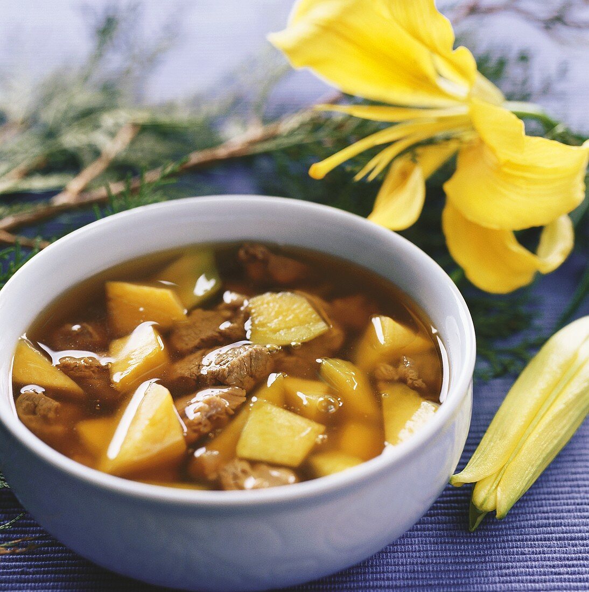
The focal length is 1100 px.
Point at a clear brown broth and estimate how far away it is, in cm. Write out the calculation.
Pixel: (238, 282)
Edges: (13, 383), (418, 309)
Size in the image = sqrt((418 - 13)^2 + (383 - 309)^2) = 412 px
Actual size ≈ 12.1 cm
Depth = focal length * actual size / size in the image = 1100 * 12.1 / 412 = 32.3 cm
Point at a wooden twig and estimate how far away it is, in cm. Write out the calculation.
Pixel: (97, 164)
Edges: (57, 205), (138, 124)
Size in the image = sqrt((138 - 57)^2 + (205 - 124)^2) = 115 px
Actual size ≈ 4.4 cm
Depth = focal length * actual size / size in the image = 1100 * 4.4 / 115 = 42.1 cm
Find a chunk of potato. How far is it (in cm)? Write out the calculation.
Pixel: (146, 433)
Edges: (123, 473), (169, 392)
Size in the image = sqrt((169 - 123)^2 + (473 - 392)^2) = 93 px
Actual size ≈ 2.4 cm
Depth = focal length * actual size / size in the image = 1100 * 2.4 / 93 = 28.4 cm
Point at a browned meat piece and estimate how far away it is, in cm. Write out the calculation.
Pixel: (254, 475)
Edges: (219, 474), (297, 478)
Size in the image = sqrt((297 - 219)^2 + (478 - 474)^2) = 78 px
Actual size ≈ 1.9 cm
Depth = focal length * actual size / size in the image = 1100 * 1.9 / 78 = 26.8 cm
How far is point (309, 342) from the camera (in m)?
0.315
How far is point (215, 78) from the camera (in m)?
0.504
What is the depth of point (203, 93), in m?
0.483
